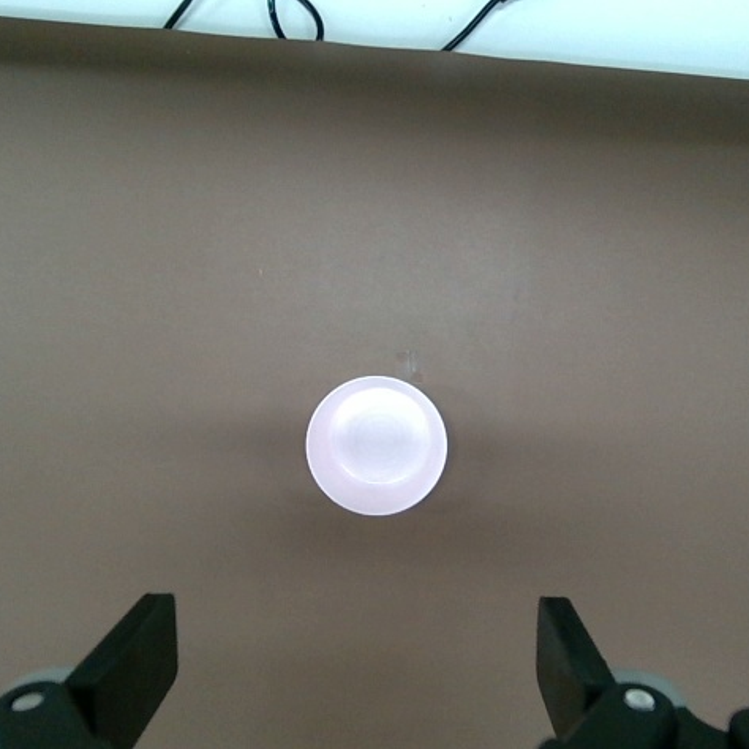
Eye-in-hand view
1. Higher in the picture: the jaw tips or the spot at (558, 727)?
the jaw tips
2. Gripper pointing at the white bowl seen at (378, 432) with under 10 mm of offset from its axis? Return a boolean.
false
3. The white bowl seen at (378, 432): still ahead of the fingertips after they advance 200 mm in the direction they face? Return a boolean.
true
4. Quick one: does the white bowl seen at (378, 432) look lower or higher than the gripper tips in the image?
higher
